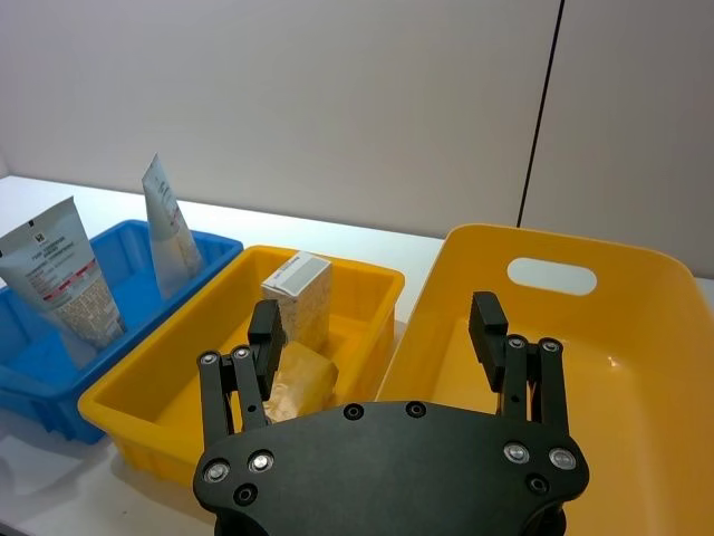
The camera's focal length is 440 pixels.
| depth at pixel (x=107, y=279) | 0.524 m. |
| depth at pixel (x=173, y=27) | 0.591 m. |
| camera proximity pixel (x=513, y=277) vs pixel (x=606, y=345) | Pixel (x=606, y=345). |
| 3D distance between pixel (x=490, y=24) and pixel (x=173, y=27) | 0.419 m. |
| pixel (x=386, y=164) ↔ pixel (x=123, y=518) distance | 0.477 m. |
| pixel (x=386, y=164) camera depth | 0.599 m. |
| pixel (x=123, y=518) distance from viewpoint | 0.313 m. |
